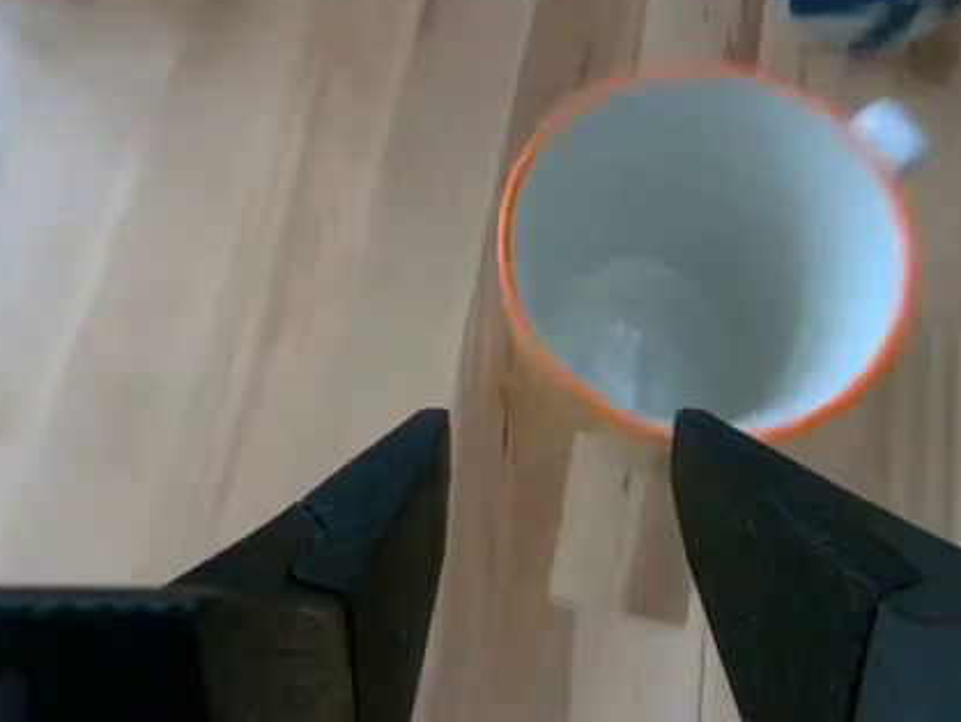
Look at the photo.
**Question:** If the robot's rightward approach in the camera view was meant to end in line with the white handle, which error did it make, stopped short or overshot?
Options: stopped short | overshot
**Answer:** stopped short

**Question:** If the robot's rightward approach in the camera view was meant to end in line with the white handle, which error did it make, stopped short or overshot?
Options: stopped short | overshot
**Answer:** stopped short

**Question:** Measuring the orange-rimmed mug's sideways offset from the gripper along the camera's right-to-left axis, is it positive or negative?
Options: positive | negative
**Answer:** negative

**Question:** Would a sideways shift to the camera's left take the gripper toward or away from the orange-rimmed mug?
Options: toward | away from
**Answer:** away from

